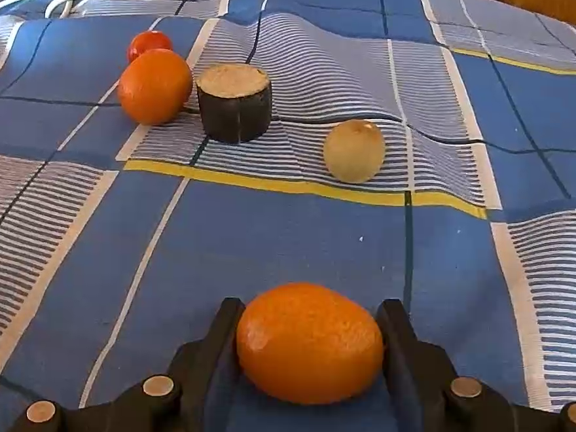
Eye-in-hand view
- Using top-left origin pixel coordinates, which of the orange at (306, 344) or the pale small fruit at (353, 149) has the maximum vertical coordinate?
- the orange
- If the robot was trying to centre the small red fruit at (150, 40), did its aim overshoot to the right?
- yes
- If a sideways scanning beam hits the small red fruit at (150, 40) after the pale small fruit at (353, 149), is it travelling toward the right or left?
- left
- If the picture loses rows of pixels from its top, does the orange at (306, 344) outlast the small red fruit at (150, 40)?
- yes
